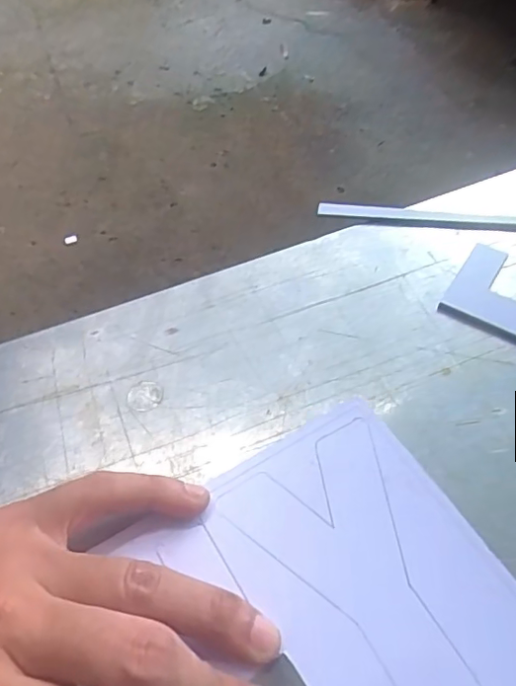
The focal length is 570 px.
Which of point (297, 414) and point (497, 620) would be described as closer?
point (497, 620)

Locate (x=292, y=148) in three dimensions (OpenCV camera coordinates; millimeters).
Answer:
(97, -553, 1607)

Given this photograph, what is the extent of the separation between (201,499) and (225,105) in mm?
1703

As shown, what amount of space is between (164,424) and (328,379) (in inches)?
2.95

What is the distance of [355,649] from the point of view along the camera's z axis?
190mm

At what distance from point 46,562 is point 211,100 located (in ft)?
5.751

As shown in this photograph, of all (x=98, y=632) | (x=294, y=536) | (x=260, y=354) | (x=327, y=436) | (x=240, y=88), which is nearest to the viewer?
(x=98, y=632)

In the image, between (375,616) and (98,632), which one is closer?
(98,632)

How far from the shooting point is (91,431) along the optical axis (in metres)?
0.246

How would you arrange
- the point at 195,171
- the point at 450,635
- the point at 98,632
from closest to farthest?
the point at 98,632, the point at 450,635, the point at 195,171

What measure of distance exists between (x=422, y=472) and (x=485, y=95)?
5.463 feet

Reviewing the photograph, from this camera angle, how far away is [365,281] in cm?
28.8

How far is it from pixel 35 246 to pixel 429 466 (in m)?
1.418

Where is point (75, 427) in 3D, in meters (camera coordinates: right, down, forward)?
(-0.079, 0.037, 0.248)

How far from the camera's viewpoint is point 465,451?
9.06 inches

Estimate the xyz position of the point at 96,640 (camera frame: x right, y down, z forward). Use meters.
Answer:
(-0.044, 0.081, 0.158)

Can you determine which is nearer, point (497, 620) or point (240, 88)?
point (497, 620)

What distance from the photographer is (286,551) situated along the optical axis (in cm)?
21.0

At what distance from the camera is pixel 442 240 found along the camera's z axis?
0.987 ft

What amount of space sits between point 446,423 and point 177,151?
1.500 meters

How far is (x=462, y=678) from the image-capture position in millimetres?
184

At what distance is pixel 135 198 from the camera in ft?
4.954

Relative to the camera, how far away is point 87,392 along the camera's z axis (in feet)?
0.846
